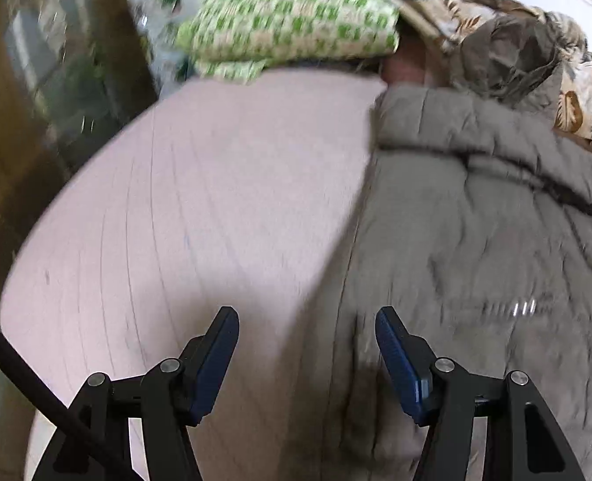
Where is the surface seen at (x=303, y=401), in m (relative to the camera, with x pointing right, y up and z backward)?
(0.003, -0.088, -0.130)

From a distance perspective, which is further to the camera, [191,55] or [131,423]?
[191,55]

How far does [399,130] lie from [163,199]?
0.284m

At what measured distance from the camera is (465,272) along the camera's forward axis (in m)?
0.169

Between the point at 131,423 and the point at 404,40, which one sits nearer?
the point at 131,423

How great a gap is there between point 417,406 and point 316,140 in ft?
1.121

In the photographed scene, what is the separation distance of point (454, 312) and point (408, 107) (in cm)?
25.7

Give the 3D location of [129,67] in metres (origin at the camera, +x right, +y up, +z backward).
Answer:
(-0.597, 0.611, -0.678)

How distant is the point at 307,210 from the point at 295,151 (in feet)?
0.372

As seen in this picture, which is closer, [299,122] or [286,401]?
[286,401]

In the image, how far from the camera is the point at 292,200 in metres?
0.273

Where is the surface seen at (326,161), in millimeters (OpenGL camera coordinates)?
(36, 95, -316)

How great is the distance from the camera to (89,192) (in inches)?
13.25

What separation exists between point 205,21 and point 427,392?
0.724 metres

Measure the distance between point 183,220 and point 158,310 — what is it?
104 millimetres

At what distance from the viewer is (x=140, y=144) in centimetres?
41.0

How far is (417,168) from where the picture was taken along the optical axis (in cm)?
24.6

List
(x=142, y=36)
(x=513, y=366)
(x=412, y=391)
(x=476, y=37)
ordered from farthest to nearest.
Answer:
(x=142, y=36) > (x=476, y=37) > (x=513, y=366) > (x=412, y=391)

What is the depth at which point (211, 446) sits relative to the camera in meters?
0.136

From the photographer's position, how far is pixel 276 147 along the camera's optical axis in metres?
0.343

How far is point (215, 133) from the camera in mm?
388

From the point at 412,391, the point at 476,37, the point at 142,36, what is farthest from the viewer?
the point at 142,36

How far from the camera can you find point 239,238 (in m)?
0.245
